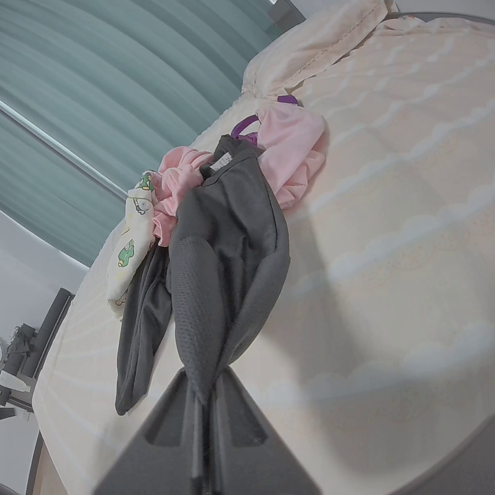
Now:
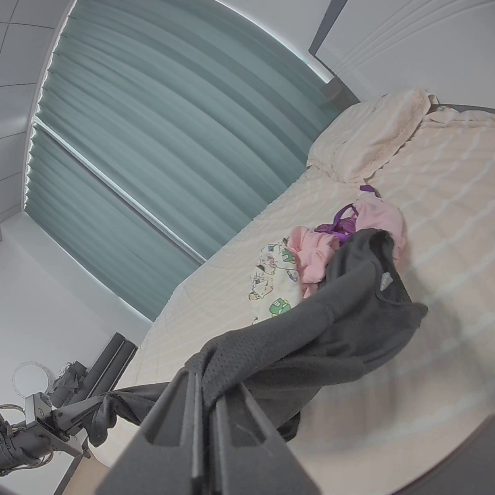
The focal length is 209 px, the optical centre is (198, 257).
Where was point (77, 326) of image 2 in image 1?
[21, 287]
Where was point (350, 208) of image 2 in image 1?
[256, 121]
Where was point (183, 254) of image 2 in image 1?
[113, 196]
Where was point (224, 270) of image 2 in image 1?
hidden
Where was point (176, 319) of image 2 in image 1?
[99, 270]
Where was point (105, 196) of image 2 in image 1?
[28, 142]
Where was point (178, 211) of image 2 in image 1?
[105, 150]
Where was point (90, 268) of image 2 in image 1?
[26, 223]
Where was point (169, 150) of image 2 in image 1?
[91, 82]
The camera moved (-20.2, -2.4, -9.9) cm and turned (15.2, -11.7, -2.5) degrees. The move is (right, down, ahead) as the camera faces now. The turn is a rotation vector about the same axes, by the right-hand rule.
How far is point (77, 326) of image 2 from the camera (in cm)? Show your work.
In image 1: (21, 287)
Lens distortion: too large to triangulate
Depth by eye ≈ 260.4 cm
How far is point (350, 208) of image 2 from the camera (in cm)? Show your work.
In image 1: (256, 121)
Lens distortion: too large to triangulate
Depth by eye ≈ 45.2 cm
